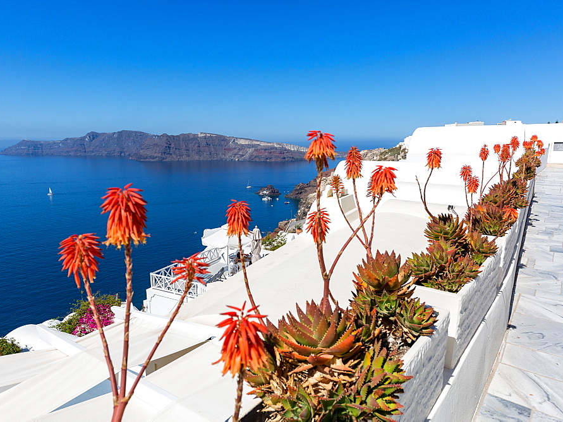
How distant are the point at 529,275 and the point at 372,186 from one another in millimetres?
5771

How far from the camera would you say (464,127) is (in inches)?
806

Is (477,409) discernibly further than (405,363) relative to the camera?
Yes

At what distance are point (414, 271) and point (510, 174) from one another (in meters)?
10.6

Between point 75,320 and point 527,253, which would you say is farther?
point 75,320

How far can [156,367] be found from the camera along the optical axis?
16.2 ft

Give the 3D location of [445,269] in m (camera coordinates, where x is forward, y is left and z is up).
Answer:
(3.92, -1.78, -0.64)

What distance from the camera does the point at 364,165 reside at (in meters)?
13.0

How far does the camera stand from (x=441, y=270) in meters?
3.95

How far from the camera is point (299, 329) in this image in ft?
6.71

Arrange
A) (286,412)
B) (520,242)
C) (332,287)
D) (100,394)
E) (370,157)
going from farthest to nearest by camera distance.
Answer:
(370,157) → (520,242) → (332,287) → (100,394) → (286,412)

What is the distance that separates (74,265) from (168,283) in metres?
12.1

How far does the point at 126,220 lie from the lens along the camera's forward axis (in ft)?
4.55

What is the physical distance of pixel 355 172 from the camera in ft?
11.4

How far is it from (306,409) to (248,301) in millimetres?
4178

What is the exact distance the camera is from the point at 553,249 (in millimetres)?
8268

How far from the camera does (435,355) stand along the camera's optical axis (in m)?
2.93

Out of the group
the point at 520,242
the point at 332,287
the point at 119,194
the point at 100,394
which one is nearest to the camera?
the point at 119,194

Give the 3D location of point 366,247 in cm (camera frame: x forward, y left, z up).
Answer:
(333, -79, -34)

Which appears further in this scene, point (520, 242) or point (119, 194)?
point (520, 242)

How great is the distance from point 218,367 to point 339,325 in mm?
1889

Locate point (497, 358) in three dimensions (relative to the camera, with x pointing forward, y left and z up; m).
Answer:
(4.88, -2.91, -1.99)

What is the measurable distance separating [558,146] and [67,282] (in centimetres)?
4691
